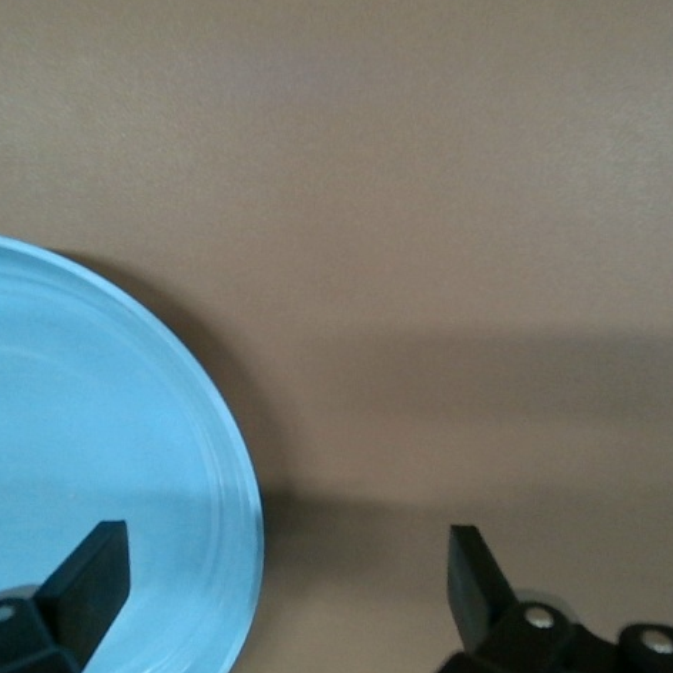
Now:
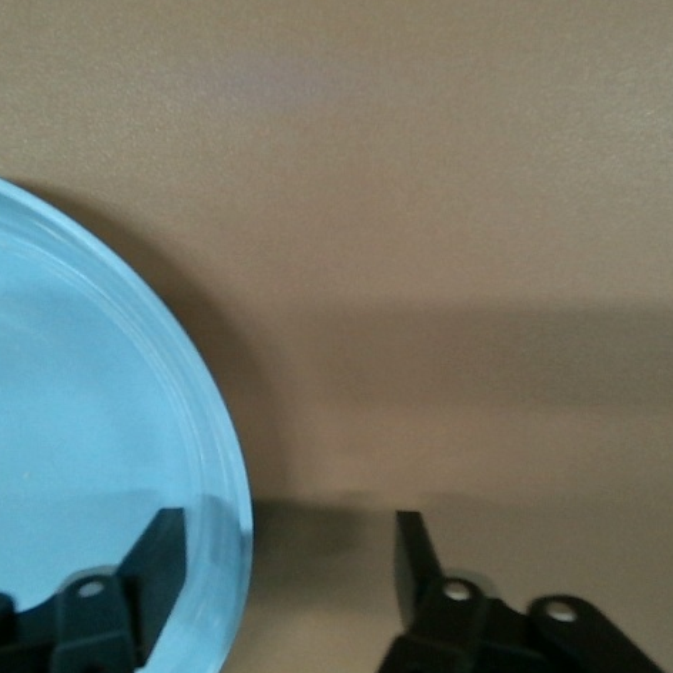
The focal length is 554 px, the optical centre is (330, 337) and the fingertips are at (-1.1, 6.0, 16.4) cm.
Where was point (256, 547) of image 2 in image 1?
[269, 532]
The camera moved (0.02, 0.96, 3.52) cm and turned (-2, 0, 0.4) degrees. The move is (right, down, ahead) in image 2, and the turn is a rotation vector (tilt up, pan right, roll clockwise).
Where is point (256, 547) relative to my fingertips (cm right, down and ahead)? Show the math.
Same point in image 1: (269, 532)
Lens distortion: too large to triangulate
Depth ≈ 17.6 cm
Right of the camera = (x - centre x) × depth / focal length = (256 - 330) × 17.6 / 554 = -2.4 cm
Down from the camera = (y - centre y) × depth / focal length = (547 - 337) × 17.6 / 554 = 6.7 cm
Offset = (right, down, depth) - fingertips = (-2.4, 6.7, 17.6) - (-1.1, 6.0, 16.4) = (-1.3, 0.7, 1.2) cm
Is that point where the fingertips would close? maybe
